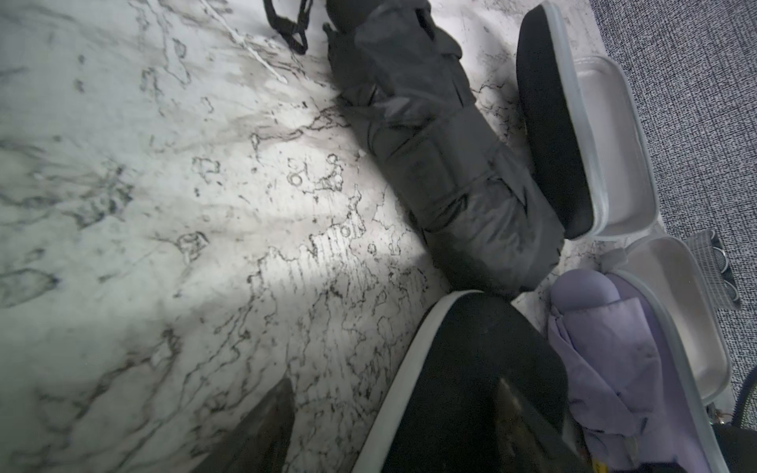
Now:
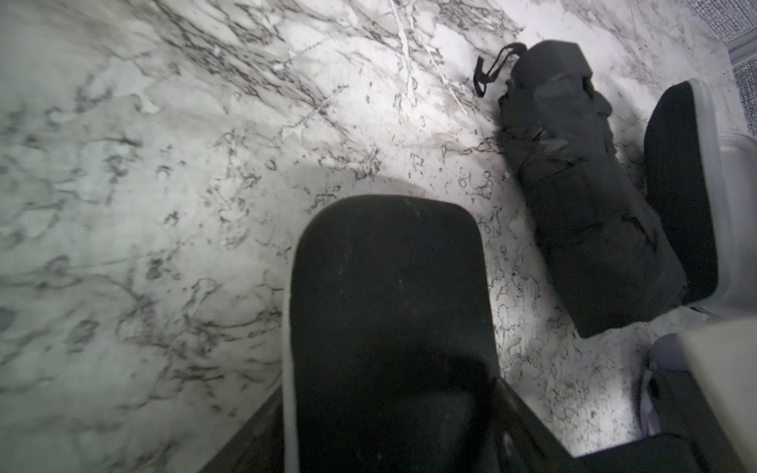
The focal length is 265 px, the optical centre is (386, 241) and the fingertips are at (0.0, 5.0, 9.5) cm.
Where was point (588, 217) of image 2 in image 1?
[451, 190]
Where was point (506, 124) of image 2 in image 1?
[341, 87]
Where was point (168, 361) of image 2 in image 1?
out of view
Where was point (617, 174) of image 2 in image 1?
[475, 129]
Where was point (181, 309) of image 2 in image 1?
out of view
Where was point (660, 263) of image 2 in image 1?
[534, 225]
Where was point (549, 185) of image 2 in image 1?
[402, 159]
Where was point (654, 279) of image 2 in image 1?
[531, 244]
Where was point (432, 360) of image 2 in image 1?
out of view
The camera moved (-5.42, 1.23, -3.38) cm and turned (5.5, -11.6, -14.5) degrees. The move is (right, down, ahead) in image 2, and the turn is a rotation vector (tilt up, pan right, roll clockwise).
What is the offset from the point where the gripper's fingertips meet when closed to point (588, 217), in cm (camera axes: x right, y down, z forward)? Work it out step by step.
In image 1: (451, 190)
Lens distortion: small
Corrected for the turn = (451, 190) rotated by (-5.5, 11.6, 14.5) degrees = (519, 239)
Shift in x = 519 - 588 = -69 px
Pixels from centre = 519 - 386 = 133 px
Depth = (focal length · move right - pixels from centre · move ahead) / shift = (265 · (-5.42) - 133 · (-3.38)) / (-69) = (-1436.3 - (-449.54)) / (-69) = -986.76 / (-69) = 14.3 cm
Right of the camera = (x - centre x) · depth / focal length = (588 - 386) · 14.3 / 265 = 10.9 cm
Down from the camera = (y - centre y) · depth / focal length = (217 - 241) · 14.3 / 265 = -1.3 cm
From the fingertips = (right, down, depth) - fingertips = (10.9, -1.3, 14.3) - (0.0, 5.0, 9.5) = (10.9, -6.3, 4.8) cm
Between the fingers? no
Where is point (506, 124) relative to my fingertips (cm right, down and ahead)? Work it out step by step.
In image 1: (341, 87)
Lens distortion: small
Corrected for the turn = (341, 87) rotated by (-5.5, 11.6, 14.5) degrees = (430, 120)
Shift in x = 430 - 506 = -76 px
Pixels from centre = 430 - 386 = 44 px
Depth = (focal length · move right - pixels from centre · move ahead) / shift = (265 · (-5.42) - 44 · (-3.38)) / (-76) = (-1436.3 - (-148.72)) / (-76) = -1287.58 / (-76) = 16.9 cm
Right of the camera ≈ 7.7 cm
Down from the camera ≈ -7.0 cm
From the fingertips = (right, down, depth) - fingertips = (7.7, -7.0, 16.9) - (0.0, 5.0, 9.5) = (7.7, -12.0, 7.4) cm
Between the fingers? no
